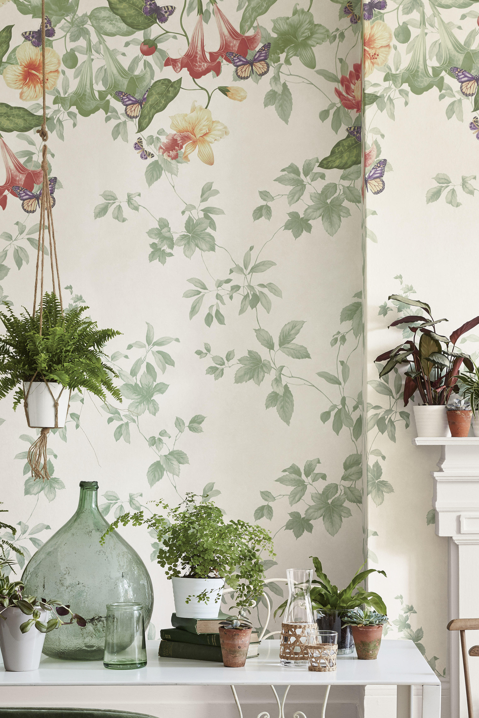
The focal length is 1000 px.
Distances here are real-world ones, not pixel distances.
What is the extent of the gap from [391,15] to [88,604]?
2340 millimetres

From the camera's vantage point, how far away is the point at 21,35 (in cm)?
395

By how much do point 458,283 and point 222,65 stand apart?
49.0 inches

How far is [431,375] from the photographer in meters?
3.41

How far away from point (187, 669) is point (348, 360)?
5.68 ft

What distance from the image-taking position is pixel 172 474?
3.79 metres

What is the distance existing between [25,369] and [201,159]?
1.23 m

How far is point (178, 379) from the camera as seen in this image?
382cm

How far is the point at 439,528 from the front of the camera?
3.36 meters

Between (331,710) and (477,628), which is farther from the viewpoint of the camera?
(331,710)

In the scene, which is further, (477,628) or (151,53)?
(151,53)

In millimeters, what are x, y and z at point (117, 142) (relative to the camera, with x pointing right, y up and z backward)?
(-455, 811, -3891)

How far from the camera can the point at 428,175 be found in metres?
3.56

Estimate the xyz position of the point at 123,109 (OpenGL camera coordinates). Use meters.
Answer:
(-0.43, 0.94, -3.90)

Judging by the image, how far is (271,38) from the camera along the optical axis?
3897 millimetres

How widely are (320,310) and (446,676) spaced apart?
1.42 metres

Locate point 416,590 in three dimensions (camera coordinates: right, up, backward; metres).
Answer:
(0.62, -0.81, -3.43)

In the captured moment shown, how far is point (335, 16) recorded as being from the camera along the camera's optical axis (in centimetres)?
388

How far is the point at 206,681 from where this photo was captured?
7.23ft

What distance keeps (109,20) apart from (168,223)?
797 millimetres

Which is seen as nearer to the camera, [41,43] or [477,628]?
[477,628]
